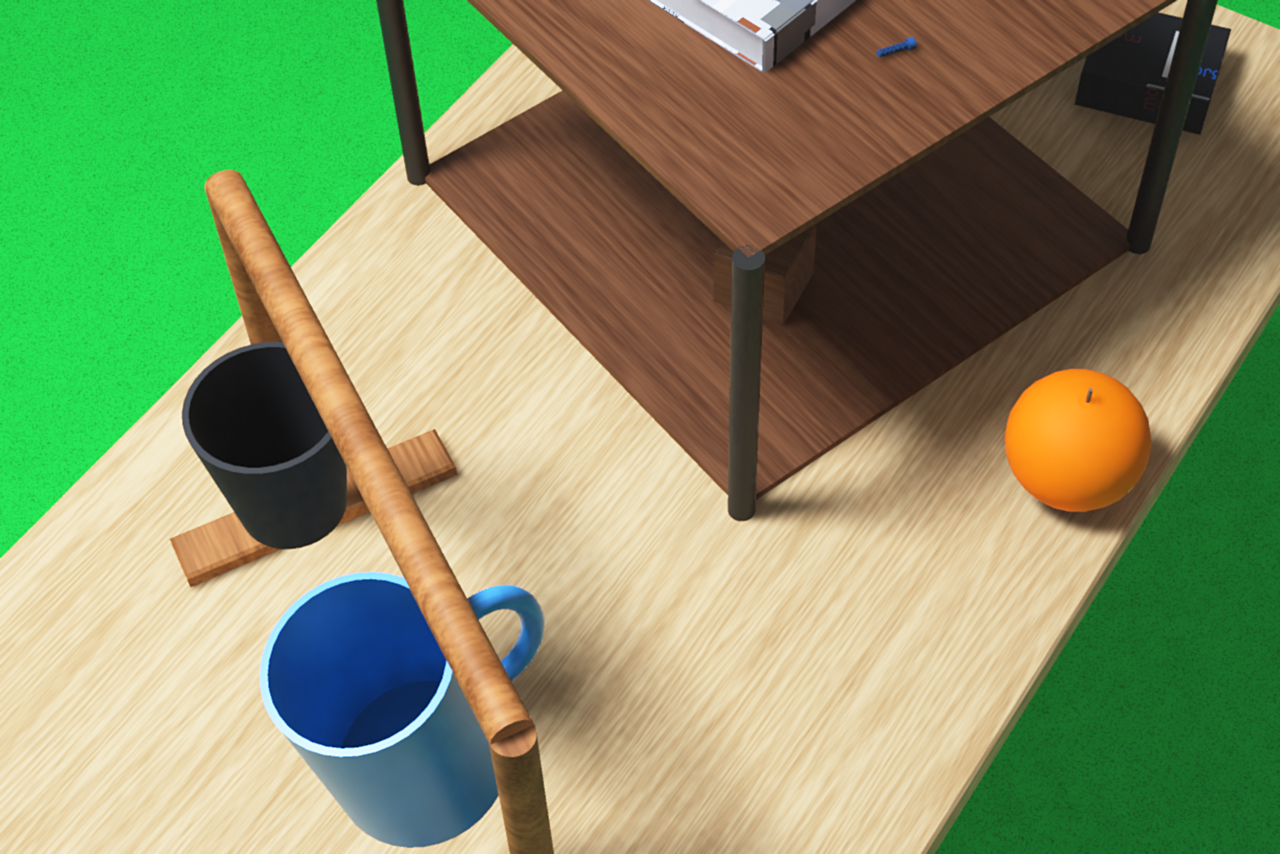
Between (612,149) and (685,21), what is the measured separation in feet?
0.80

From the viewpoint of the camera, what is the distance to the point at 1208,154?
4.184ft

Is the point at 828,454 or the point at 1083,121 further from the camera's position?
the point at 1083,121

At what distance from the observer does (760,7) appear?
1.02 metres

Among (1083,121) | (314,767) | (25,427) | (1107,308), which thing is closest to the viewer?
(314,767)

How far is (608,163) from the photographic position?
50.24 inches

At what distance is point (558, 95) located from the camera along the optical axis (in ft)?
4.31

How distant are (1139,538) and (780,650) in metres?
0.87

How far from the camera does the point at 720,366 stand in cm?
117.9

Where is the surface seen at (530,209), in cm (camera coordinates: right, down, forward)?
(-6.8, -13.5, 125.5)

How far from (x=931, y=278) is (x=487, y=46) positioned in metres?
1.14

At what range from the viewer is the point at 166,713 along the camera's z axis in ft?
3.48

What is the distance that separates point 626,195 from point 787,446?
21.4 cm

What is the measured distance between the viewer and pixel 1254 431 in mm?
1918

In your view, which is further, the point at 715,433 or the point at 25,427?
the point at 25,427

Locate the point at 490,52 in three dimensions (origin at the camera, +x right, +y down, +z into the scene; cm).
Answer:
(-16.6, -41.7, 224.5)

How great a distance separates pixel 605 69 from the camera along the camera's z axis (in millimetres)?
1028
